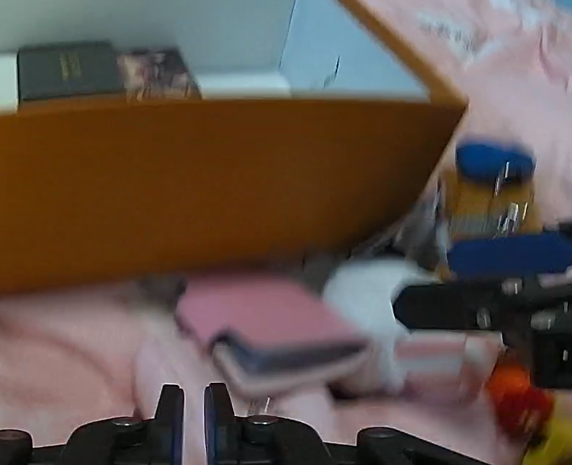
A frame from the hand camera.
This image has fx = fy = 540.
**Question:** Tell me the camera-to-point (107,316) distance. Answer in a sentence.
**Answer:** Point (107,316) lies at roughly 264 millimetres from the camera.

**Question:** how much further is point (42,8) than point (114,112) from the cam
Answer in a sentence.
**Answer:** The depth of point (42,8) exceeds that of point (114,112) by 142 millimetres.

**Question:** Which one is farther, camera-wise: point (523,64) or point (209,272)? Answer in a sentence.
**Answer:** Of the two, point (523,64) and point (209,272), the farther is point (523,64).

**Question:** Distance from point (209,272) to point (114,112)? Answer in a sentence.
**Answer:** The distance from point (114,112) to point (209,272) is 126 millimetres.

